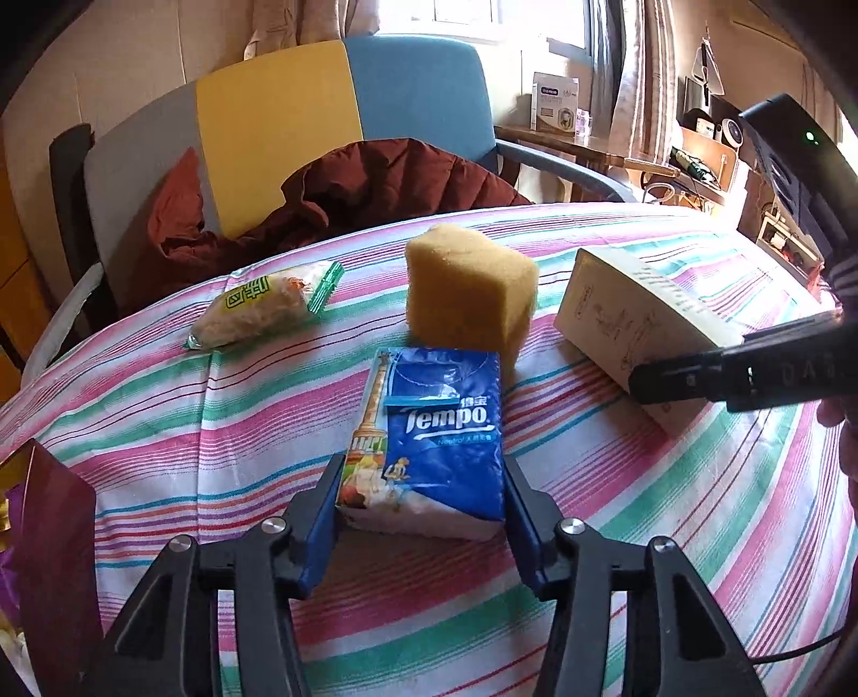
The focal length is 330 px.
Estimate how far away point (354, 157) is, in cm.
37.7
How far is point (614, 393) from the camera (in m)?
0.150
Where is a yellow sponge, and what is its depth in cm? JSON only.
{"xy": [472, 289], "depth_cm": 13.7}
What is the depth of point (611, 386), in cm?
15.3
